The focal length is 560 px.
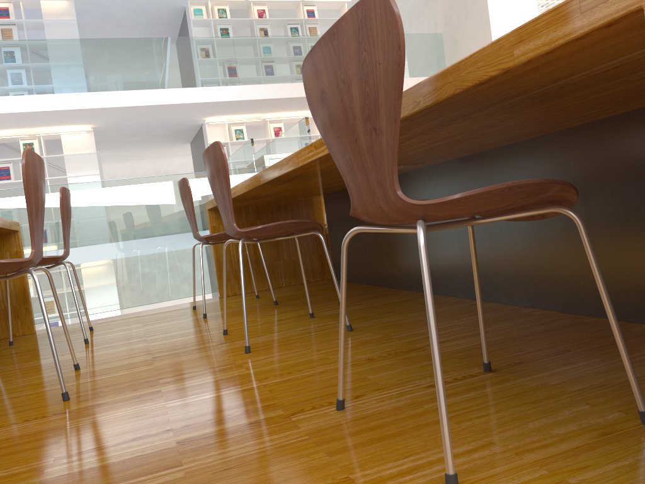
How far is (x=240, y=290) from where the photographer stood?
11.6 ft

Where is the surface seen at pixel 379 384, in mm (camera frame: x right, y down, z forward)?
(130, 323, 1272)

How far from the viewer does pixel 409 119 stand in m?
1.08

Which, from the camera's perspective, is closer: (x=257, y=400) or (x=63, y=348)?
(x=257, y=400)

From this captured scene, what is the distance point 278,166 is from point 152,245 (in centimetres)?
176

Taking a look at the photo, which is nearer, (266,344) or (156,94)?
(266,344)

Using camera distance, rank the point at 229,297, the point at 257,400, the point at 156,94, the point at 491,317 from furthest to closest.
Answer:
the point at 156,94, the point at 229,297, the point at 491,317, the point at 257,400

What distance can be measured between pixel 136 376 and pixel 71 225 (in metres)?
1.84

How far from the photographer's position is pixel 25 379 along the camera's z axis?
1.86 metres

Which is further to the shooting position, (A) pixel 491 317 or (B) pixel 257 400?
(A) pixel 491 317

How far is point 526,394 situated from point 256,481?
0.54 m

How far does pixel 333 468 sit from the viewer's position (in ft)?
2.86

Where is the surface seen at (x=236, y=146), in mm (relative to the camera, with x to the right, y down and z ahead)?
(-1935, -2147, 12570)

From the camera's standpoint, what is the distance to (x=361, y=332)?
1.87 meters

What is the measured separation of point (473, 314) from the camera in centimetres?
191

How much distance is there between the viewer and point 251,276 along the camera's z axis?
11.7 feet

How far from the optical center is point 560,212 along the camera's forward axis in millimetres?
919

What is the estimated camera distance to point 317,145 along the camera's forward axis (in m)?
1.51

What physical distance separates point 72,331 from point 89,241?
23.6 inches

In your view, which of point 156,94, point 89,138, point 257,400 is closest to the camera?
point 257,400

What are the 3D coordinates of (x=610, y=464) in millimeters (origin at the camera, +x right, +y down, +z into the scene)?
(394, 305, 766)

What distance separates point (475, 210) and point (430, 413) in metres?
0.43

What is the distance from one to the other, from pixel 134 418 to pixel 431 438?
700 mm
